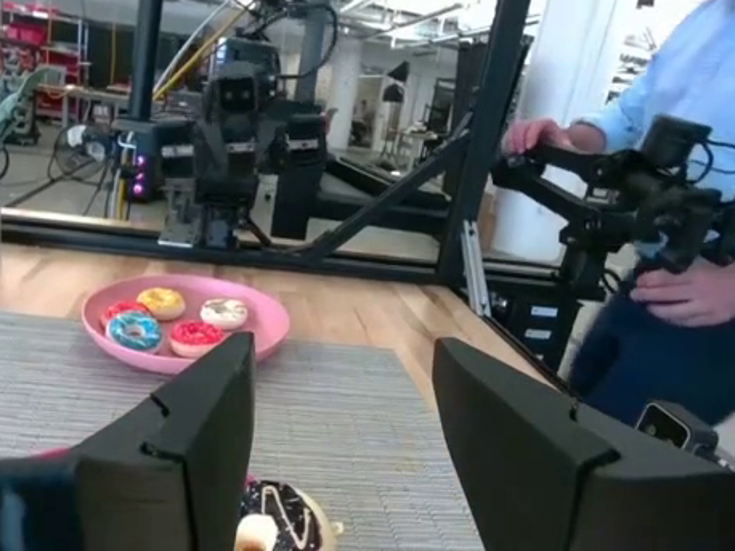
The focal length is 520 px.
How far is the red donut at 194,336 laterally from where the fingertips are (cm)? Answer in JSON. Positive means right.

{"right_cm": -11.6}

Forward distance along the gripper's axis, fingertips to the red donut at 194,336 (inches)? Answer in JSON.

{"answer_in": 13.6}

